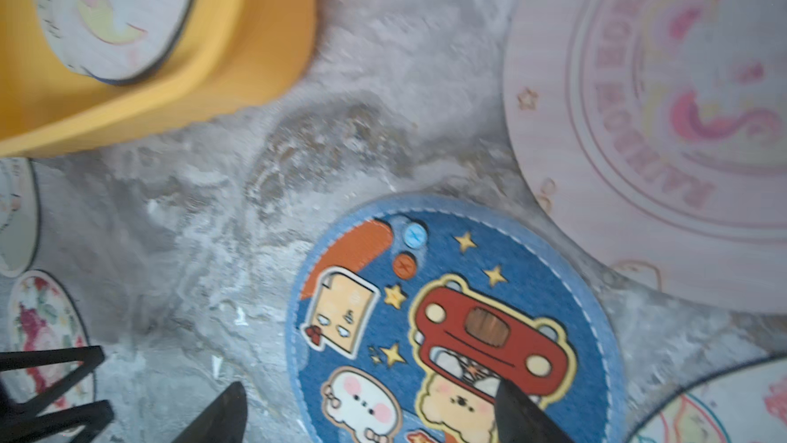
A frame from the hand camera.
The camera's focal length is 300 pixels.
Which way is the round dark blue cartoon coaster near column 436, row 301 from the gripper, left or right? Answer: right
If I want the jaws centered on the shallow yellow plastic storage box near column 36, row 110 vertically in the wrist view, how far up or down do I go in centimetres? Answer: 5.5 up
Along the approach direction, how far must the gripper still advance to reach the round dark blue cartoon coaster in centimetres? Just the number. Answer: 6.9
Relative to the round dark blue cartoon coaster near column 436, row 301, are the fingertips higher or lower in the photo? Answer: lower
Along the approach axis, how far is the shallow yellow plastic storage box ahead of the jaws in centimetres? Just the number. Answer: 23.6
